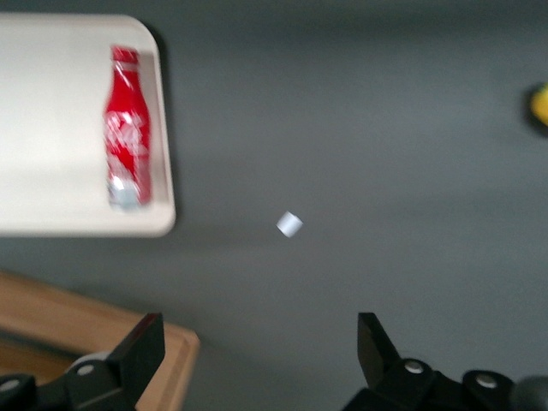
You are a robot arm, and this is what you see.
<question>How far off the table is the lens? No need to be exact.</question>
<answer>0.43m</answer>
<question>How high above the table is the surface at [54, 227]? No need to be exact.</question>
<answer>0.00m</answer>
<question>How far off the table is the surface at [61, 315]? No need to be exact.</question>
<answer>0.05m</answer>
